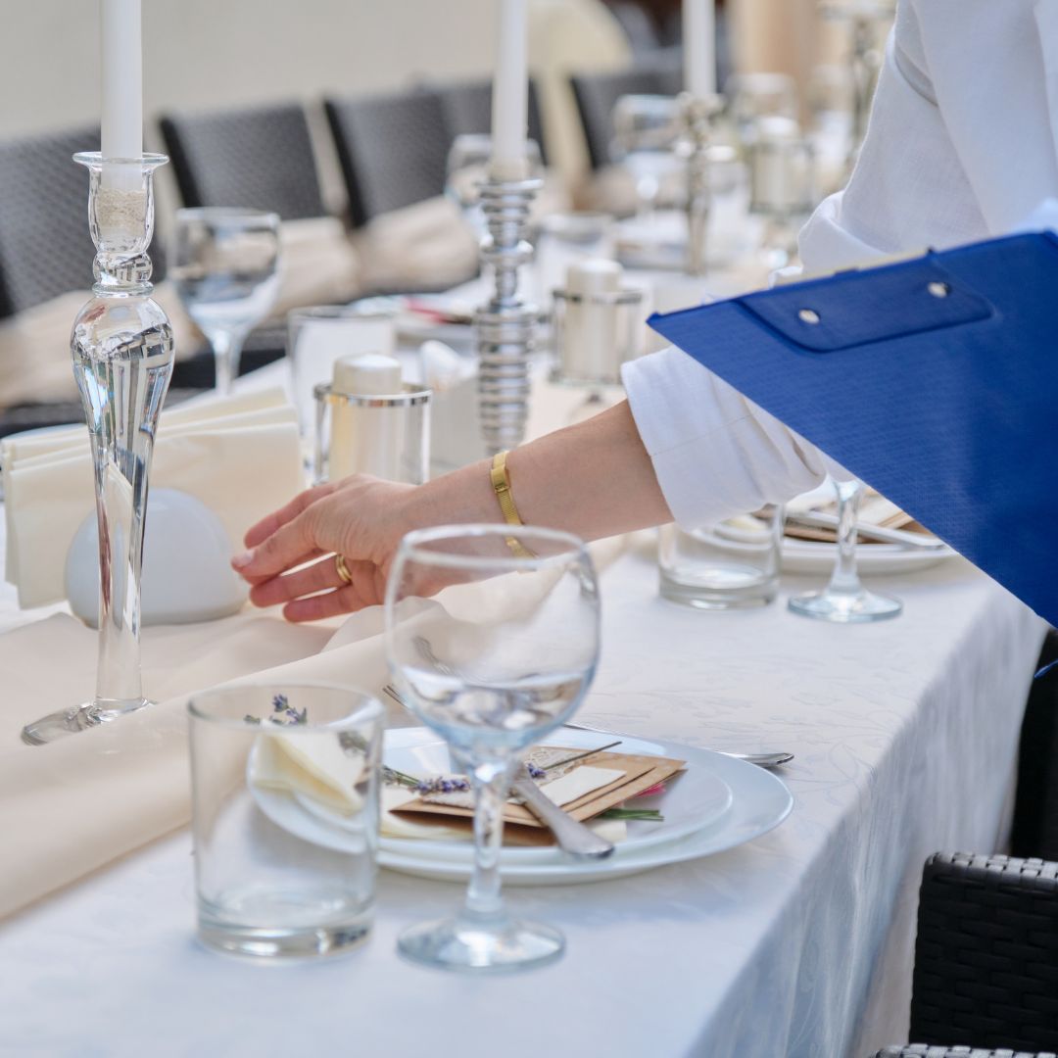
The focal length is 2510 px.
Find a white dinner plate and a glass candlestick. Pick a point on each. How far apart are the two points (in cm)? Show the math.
White dinner plate: pixel (559, 868), depth ≈ 101.9 cm
Glass candlestick: pixel (120, 419), depth ≈ 117.4 cm
Gap across the image ≈ 27.8 cm
Depth gap = 117.4 - 101.9 = 15.5 cm
Straight-line distance = √(gap across the image² + depth gap²) = √(27.8² + 15.5²) = 31.8 cm
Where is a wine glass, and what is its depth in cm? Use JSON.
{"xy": [490, 697], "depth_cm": 93.9}
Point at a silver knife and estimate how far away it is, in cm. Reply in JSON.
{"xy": [867, 530], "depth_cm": 155.9}
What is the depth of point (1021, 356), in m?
1.109
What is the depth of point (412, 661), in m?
0.951
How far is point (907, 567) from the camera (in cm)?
153.7
